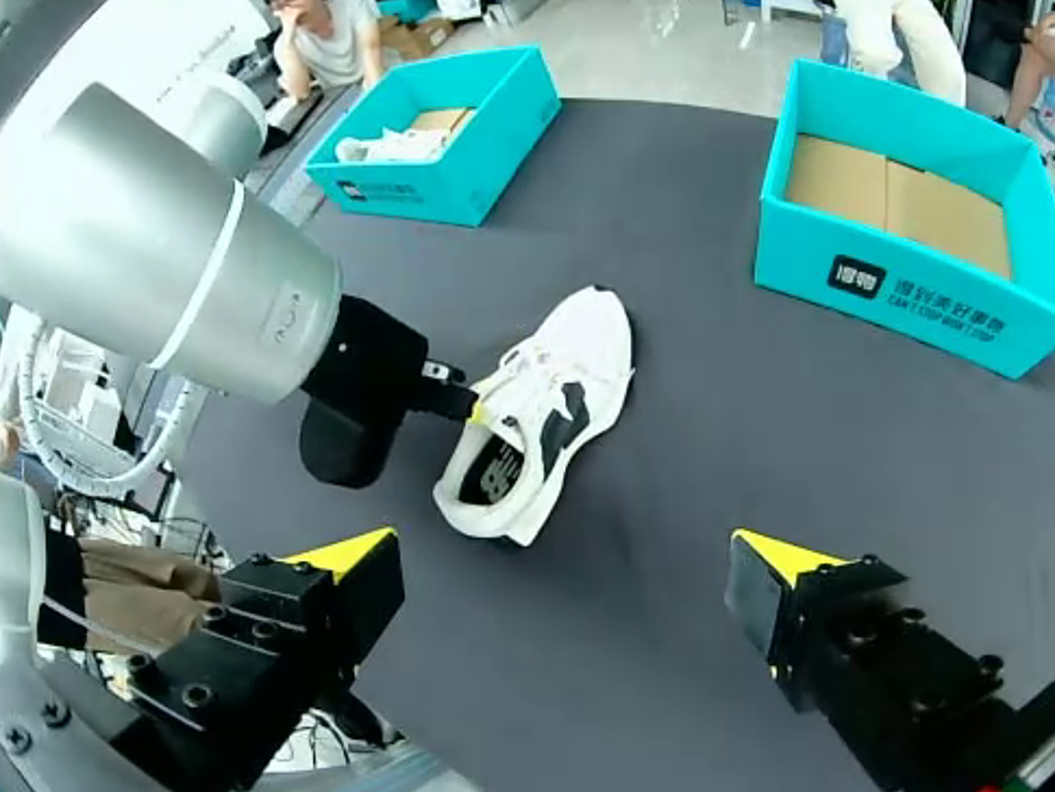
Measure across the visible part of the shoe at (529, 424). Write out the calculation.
Physical size ≈ 28.0 cm
Edge pixels: (458, 528), (617, 299)
Apparent size = √((617 − 458)² + (528 − 299)²) = 279 px
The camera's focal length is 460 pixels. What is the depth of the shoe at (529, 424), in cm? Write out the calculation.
Distance from the camera = focal length × physical size / apparent size = 460 × 28.0 / 279 = 46.2 cm
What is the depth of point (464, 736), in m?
0.377
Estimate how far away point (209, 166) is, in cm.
14.0
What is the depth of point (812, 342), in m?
0.443
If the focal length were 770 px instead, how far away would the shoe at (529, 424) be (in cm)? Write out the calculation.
Distance from the camera = focal length × physical size / apparent size = 770 × 28.0 / 279 = 77.3 cm
